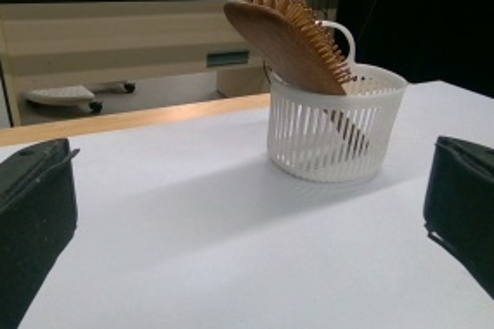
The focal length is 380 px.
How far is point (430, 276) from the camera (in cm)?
26.8
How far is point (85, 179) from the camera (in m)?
0.360
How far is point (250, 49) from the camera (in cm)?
172.4
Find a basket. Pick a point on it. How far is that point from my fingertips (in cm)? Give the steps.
Where the fingertips would meet: at (240, 154), depth ≈ 11.4 cm
Basket: at (328, 132), depth ≈ 34.1 cm
Forward = object depth − fingertip depth = 34.1 − 11.4 = 22.7 cm
Right of the fingertips ≈ 9.9 cm
Down from the fingertips ≈ -0.5 cm
Distance = √(forward² + right² + down²) = √(22.7² + 9.9² + (-0.5)²) = 24.8 cm
